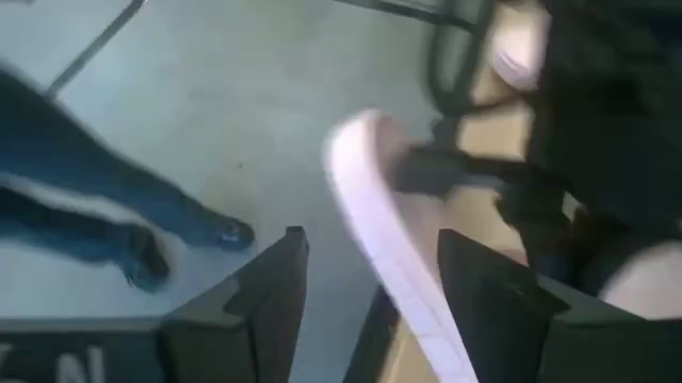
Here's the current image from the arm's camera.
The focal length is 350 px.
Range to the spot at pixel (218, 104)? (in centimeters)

It's 142.0 centimeters away.

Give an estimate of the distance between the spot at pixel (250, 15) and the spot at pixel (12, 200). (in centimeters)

About 127.7 centimeters apart.

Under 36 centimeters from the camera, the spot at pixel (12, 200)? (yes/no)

No.

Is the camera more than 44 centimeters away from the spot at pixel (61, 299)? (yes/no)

Yes.

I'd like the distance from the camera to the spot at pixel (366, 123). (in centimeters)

Roughly 16.4 centimeters from the viewpoint.

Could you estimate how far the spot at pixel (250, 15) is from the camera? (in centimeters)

It's about 164.6 centimeters away.

